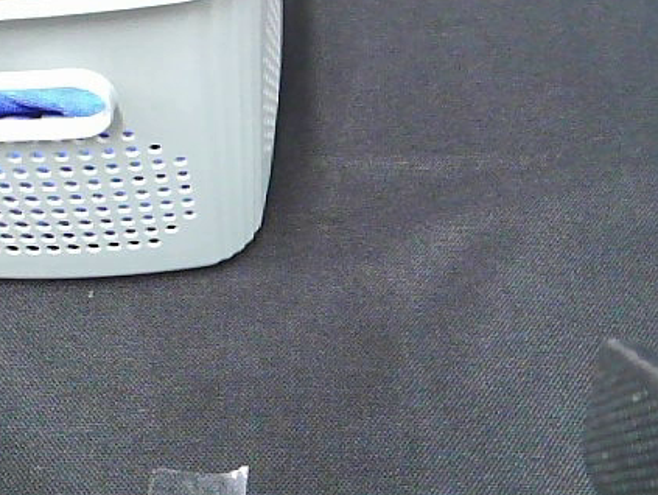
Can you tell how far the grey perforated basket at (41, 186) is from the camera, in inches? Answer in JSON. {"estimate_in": 13.6}
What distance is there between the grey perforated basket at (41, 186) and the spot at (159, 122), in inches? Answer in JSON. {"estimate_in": 2.8}
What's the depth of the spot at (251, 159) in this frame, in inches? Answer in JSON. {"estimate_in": 14.7}
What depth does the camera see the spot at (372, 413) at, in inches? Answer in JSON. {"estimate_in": 15.0}
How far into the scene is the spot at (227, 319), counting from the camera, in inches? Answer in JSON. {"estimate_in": 16.1}
